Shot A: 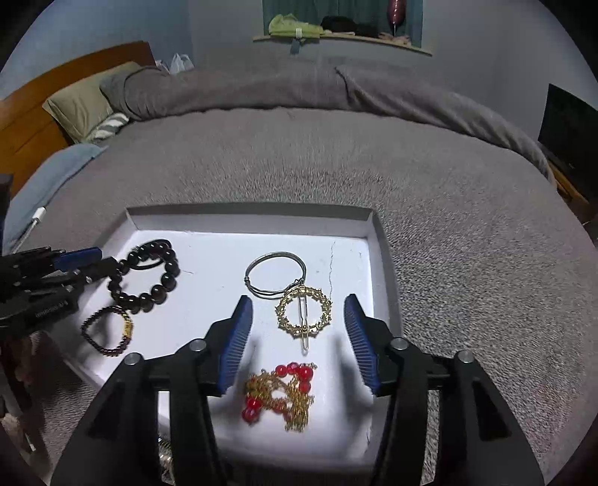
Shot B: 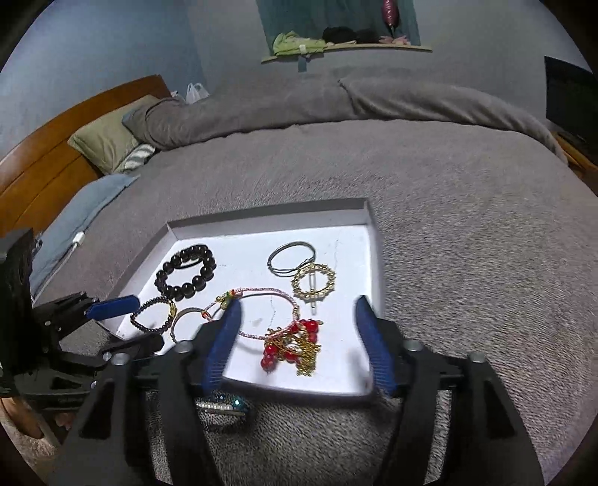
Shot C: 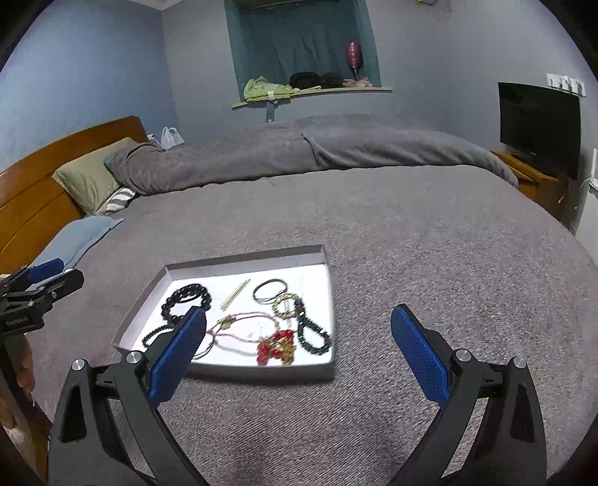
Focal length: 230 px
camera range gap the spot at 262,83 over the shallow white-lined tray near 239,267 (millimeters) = 1600
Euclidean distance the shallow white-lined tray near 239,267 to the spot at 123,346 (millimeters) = 228
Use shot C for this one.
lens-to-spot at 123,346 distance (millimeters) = 236
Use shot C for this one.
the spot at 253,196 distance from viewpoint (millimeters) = 666
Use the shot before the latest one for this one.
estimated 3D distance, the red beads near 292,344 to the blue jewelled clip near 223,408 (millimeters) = 73
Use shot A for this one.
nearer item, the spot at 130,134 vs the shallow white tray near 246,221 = shallow white tray near 246,221
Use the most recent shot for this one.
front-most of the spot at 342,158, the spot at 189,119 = spot at 342,158
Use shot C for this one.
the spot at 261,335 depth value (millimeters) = 256
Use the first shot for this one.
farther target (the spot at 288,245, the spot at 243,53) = spot at 243,53
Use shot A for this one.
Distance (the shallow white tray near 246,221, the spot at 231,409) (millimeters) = 164
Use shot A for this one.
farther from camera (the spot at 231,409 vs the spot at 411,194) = spot at 411,194
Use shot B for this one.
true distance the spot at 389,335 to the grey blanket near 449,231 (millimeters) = 191
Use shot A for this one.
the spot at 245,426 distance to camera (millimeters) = 106
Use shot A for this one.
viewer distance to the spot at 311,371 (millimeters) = 126
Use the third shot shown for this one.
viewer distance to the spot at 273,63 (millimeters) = 2115
